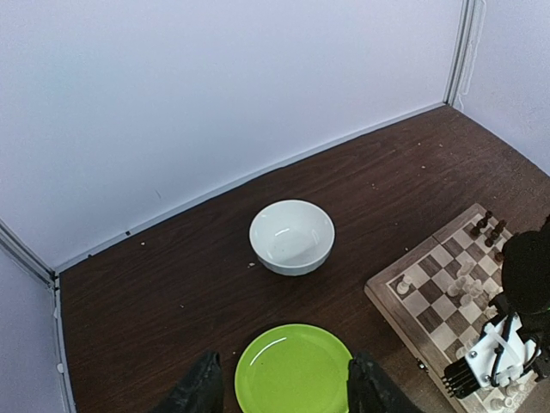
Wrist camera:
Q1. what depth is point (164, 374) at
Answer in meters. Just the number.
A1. 0.338

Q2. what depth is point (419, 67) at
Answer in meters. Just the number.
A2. 0.644

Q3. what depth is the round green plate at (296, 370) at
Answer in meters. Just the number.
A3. 0.331

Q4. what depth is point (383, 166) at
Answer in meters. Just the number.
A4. 0.578

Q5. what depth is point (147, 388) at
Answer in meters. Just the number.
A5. 0.323

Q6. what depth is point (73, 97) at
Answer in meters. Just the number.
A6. 0.322

